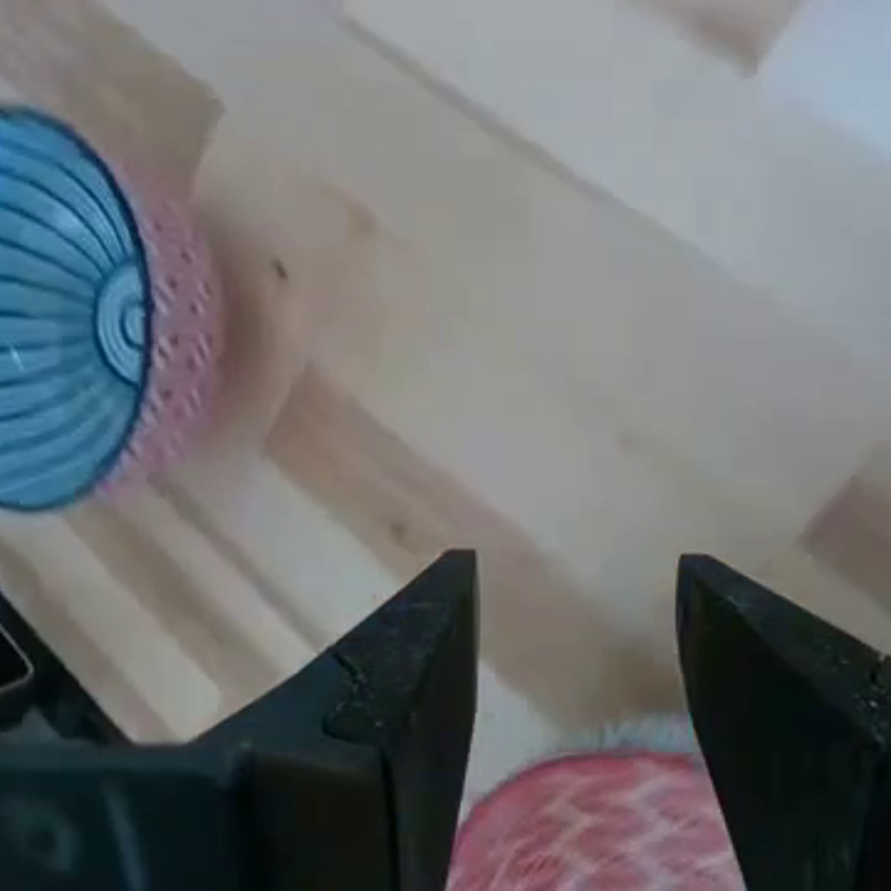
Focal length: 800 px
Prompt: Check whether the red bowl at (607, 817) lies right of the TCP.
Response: yes

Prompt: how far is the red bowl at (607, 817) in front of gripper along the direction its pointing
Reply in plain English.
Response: In the gripper's forward direction, the gap from the tips to the red bowl at (607, 817) measures 38 millimetres.

